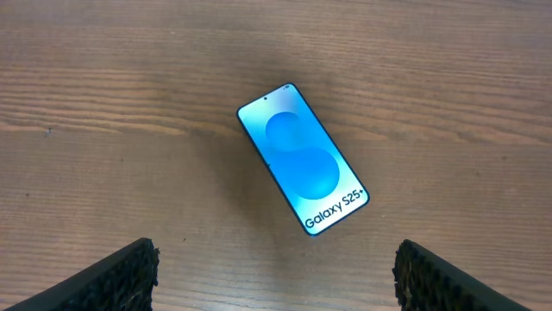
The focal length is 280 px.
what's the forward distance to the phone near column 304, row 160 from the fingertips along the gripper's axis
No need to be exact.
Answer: I'd say 19 centimeters.
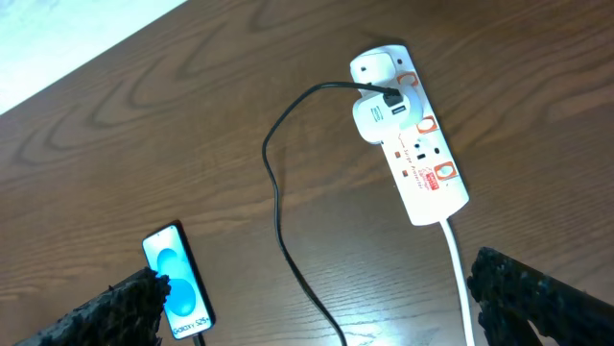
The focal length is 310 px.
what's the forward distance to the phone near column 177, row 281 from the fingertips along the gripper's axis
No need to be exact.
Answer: I'd say 27 centimeters.
